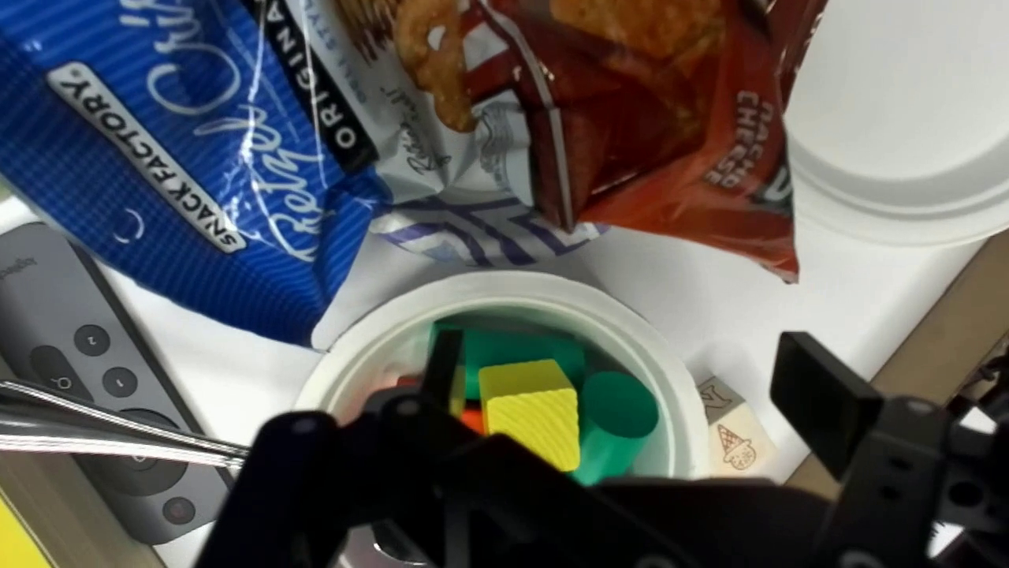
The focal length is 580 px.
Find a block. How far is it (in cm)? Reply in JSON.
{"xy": [526, 391], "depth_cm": 19.2}
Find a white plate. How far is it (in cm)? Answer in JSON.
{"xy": [899, 107], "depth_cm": 25.6}
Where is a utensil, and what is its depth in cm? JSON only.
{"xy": [50, 423], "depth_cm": 16.4}
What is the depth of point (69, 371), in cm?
23.2
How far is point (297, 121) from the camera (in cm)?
15.6
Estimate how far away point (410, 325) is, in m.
0.206
